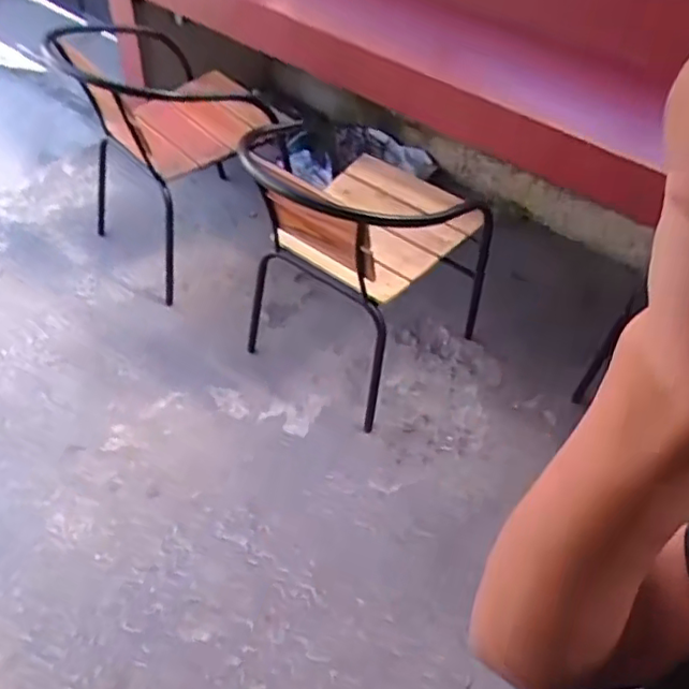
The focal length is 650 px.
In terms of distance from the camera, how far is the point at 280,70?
2.327 m

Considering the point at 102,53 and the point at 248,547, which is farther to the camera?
the point at 102,53

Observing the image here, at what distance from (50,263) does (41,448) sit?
772mm

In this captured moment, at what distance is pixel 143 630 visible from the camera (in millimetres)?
1334

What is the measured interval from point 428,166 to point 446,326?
30.24 inches

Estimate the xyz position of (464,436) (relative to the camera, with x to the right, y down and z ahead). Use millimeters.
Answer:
(314, 241, 1708)

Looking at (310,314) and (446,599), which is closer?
(446,599)

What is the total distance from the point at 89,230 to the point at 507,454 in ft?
5.109

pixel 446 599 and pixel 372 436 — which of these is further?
pixel 372 436

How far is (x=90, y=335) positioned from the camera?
73.65 inches

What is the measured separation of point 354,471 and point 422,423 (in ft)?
0.855

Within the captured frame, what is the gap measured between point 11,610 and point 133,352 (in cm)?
76.1

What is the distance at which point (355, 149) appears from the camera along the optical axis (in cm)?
261.4

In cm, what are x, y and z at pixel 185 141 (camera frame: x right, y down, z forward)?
(-43.6, -55.7, 178.2)

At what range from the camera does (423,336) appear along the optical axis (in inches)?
75.96

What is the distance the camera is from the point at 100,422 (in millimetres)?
1640

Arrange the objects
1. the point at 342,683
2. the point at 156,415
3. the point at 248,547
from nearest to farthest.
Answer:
the point at 342,683 < the point at 248,547 < the point at 156,415

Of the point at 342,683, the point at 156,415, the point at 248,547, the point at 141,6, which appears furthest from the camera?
the point at 141,6

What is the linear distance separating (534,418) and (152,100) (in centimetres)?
129.7

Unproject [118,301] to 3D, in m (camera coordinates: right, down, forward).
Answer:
(-0.678, -0.130, 1.953)

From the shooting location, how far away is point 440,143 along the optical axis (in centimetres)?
234.3

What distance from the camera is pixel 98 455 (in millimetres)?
1594

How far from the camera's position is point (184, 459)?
160.8 cm
